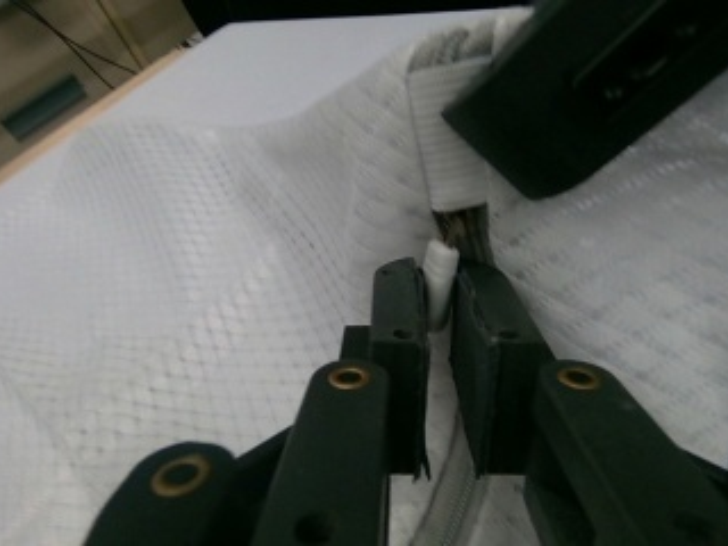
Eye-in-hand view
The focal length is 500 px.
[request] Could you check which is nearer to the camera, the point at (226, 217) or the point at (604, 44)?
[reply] Going with the point at (604, 44).
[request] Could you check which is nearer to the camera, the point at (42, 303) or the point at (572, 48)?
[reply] Going with the point at (572, 48).
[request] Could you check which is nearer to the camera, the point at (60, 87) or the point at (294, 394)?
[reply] Going with the point at (294, 394).
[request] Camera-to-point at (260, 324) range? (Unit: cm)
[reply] 17.7 centimetres from the camera.
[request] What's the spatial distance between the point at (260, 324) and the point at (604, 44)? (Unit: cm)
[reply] About 13.8 centimetres, straight-line.
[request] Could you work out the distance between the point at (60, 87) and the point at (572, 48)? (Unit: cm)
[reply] About 153.9 centimetres, straight-line.
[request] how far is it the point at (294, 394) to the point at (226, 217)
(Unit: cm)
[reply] I'd say 10.7 centimetres.
